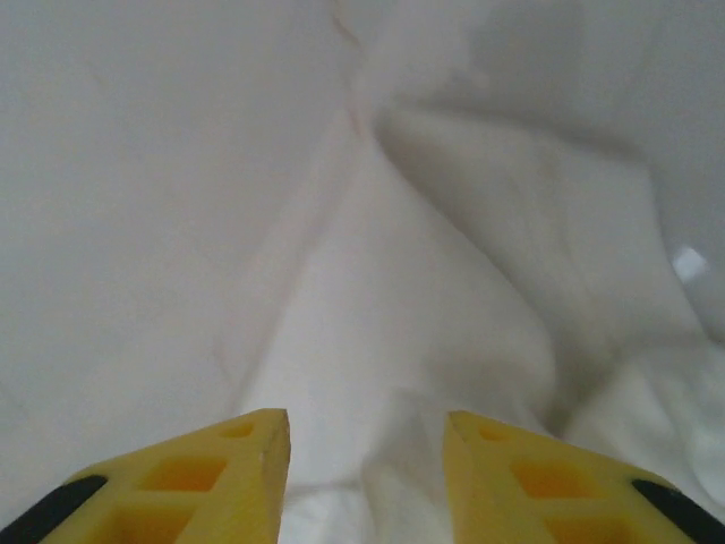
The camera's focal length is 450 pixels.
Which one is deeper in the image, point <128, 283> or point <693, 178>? point <128, 283>
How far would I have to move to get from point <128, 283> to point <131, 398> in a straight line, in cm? ~6.9 centimeters
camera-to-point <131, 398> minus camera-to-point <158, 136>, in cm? ~6.7 centimeters
